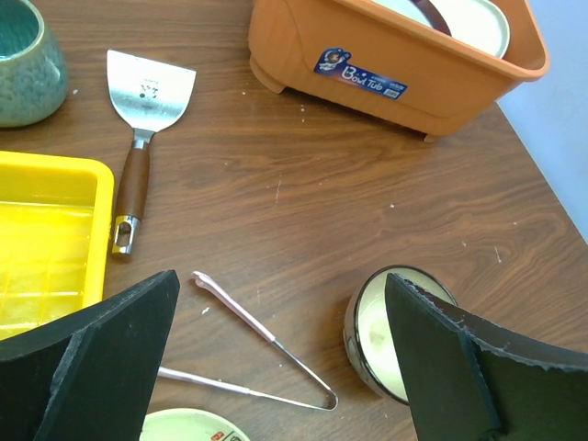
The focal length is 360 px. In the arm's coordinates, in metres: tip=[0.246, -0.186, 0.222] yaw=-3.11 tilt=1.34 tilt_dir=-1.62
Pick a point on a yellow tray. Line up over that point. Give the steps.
Yellow tray: pixel (56, 197)
Where the gripper would land: (209, 352)
Offset right in the image ~ -0.151 m
Offset up in the image ~ 0.120 m
Image right, in the arm's axes = (cos(yaw), sin(yaw)) = (cos(-3.11), sin(-3.11)) = (-1.000, -0.032)
Image up, in the arm's axes = (-sin(yaw), cos(yaw)) = (0.032, -1.000)
Move = offset right * image right + offset up * image up = -0.151 * (-1.000, -0.032) + 0.120 * (0.032, -1.000) = (0.155, -0.115) m
Goal = tip + move = (0.246, -0.186) + (0.155, -0.115) = (0.401, -0.301) m
Length of the move = sqrt(0.155**2 + (-0.115)**2) = 0.193 m
Already lined up (within 0.02 m)? 0.193 >= 0.02, so no
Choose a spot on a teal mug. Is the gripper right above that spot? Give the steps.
Teal mug: pixel (33, 69)
Where the gripper would land: (209, 352)
Offset right in the image ~ -0.183 m
Offset up in the image ~ 0.208 m
Image right, in the arm's axes = (cos(yaw), sin(yaw)) = (cos(-3.11), sin(-3.11)) = (-1.000, -0.032)
Image up, in the arm's axes = (-sin(yaw), cos(yaw)) = (0.032, -1.000)
Move = offset right * image right + offset up * image up = -0.183 * (-1.000, -0.032) + 0.208 * (0.032, -1.000) = (0.190, -0.202) m
Goal = tip + move = (0.246, -0.186) + (0.190, -0.202) = (0.436, -0.388) m
Length of the move = sqrt(0.190**2 + (-0.202)**2) = 0.277 m
Lined up (within 0.02 m)? 0.277 >= 0.02, so no
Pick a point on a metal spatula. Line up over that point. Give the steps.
Metal spatula: pixel (150, 91)
Where the gripper would land: (209, 352)
Offset right in the image ~ -0.099 m
Offset up in the image ~ 0.262 m
Image right, in the arm's axes = (cos(yaw), sin(yaw)) = (cos(-3.11), sin(-3.11)) = (-1.000, -0.032)
Image up, in the arm's axes = (-sin(yaw), cos(yaw)) = (0.032, -1.000)
Move = offset right * image right + offset up * image up = -0.099 * (-1.000, -0.032) + 0.262 * (0.032, -1.000) = (0.107, -0.259) m
Goal = tip + move = (0.246, -0.186) + (0.107, -0.259) = (0.353, -0.445) m
Length of the move = sqrt(0.107**2 + (-0.259)**2) = 0.280 m
Already lined up (within 0.02 m)? 0.280 >= 0.02, so no
